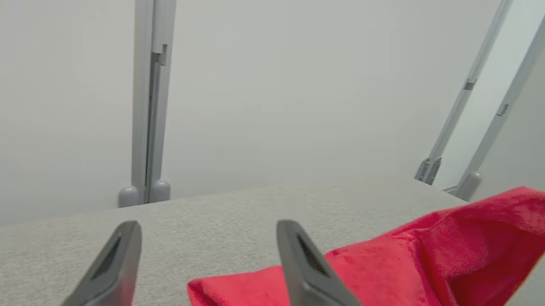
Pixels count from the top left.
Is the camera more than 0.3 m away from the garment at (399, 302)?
no
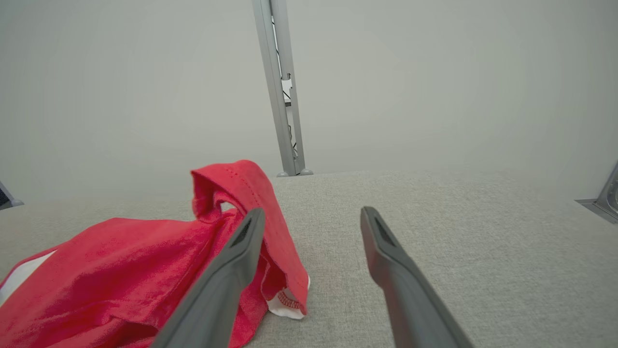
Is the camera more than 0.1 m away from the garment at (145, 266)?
yes
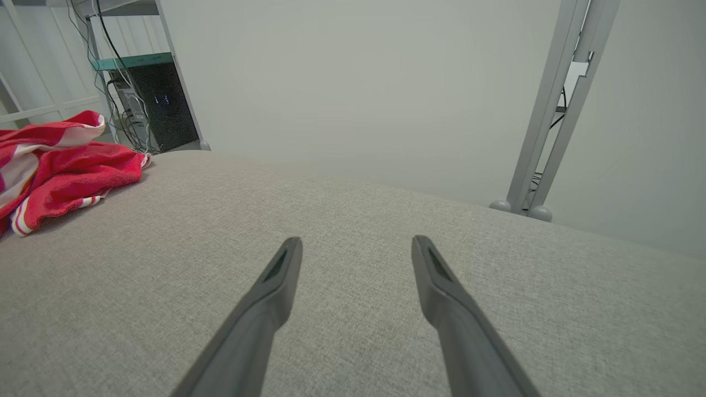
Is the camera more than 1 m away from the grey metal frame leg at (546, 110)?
no
